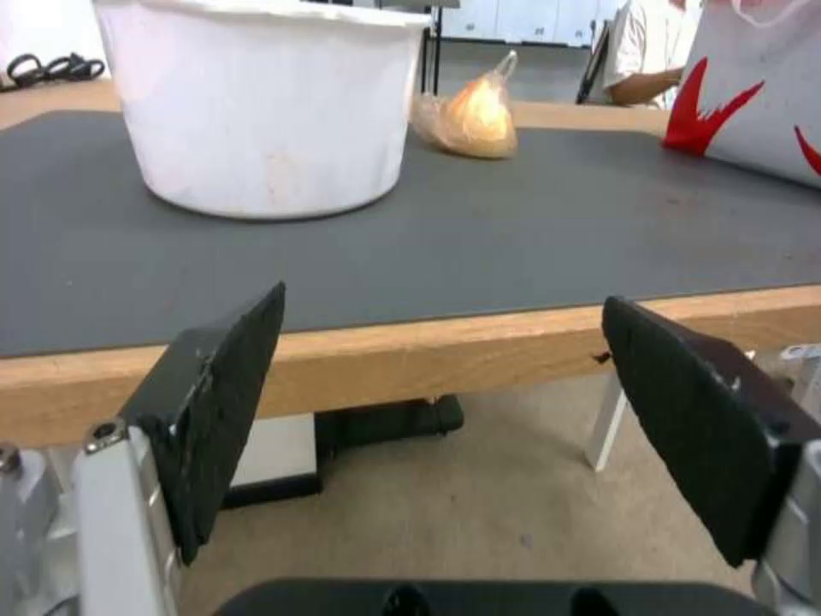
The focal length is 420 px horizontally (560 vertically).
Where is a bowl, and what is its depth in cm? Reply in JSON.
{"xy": [266, 103], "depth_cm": 22.7}
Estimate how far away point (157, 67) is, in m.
0.226
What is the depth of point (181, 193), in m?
0.262
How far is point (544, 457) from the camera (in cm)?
128.0
